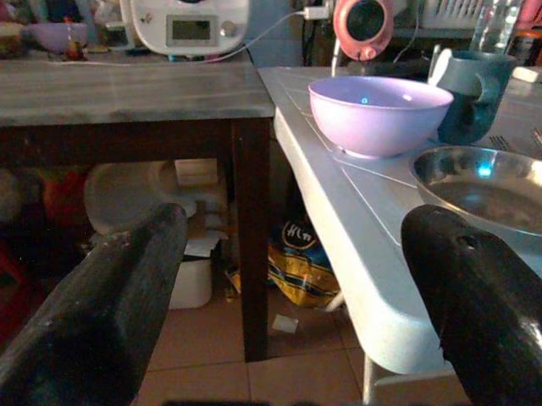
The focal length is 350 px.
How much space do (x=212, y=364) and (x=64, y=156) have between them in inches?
25.51

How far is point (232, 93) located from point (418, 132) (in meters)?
0.36

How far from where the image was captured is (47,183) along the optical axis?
1030 millimetres

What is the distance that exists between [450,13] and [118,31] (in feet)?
2.76

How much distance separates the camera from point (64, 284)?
6.1cm

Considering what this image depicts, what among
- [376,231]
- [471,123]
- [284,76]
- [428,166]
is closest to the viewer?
[376,231]

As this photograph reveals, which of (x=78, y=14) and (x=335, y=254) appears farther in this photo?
(x=78, y=14)

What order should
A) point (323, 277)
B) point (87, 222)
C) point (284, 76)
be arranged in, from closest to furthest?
point (284, 76), point (323, 277), point (87, 222)

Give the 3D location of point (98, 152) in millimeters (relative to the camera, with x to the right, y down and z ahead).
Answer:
(-277, -78, 541)

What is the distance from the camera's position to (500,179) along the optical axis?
0.990 ft

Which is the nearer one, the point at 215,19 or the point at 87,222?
the point at 215,19

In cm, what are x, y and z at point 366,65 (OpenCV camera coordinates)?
(17.4, -26.0, 65.3)

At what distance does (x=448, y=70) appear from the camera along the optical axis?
1.184 ft

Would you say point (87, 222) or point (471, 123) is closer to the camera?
point (471, 123)

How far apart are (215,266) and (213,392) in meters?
0.36

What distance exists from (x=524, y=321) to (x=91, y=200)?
1.12 metres

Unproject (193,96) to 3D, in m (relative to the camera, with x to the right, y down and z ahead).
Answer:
(-0.133, -0.174, 0.564)

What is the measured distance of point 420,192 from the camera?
260mm

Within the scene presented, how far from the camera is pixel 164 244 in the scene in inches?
3.18

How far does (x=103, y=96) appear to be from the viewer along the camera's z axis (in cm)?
55.6

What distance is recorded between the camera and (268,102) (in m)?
0.54

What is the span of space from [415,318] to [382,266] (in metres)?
0.04

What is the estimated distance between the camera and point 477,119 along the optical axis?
36.1cm
